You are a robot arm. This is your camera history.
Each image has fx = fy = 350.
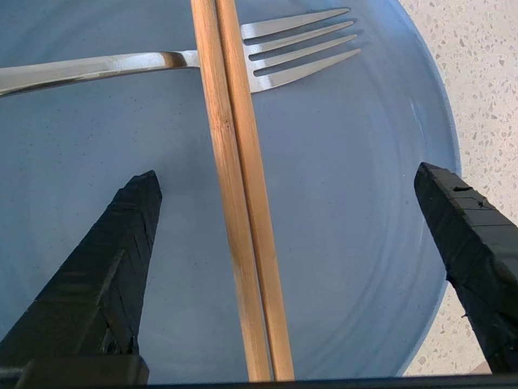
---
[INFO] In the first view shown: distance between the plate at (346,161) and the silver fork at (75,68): 11 cm.
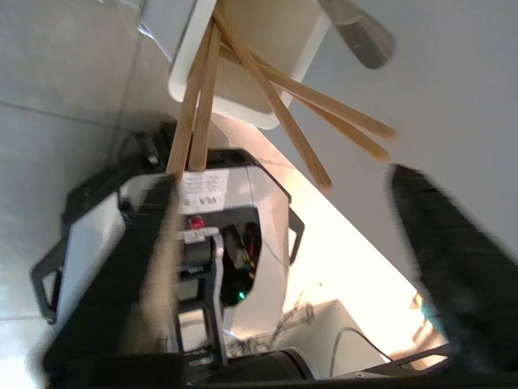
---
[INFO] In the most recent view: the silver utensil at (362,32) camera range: 18 cm.
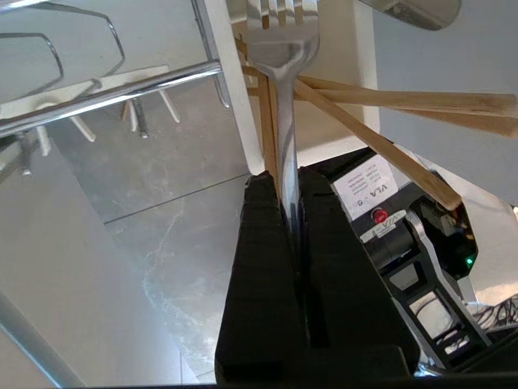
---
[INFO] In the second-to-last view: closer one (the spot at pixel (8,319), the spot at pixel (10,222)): The spot at pixel (10,222).
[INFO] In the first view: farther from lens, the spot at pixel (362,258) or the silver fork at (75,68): The spot at pixel (362,258).
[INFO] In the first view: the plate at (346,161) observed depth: 15 cm.
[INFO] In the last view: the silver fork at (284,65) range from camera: 13 cm.
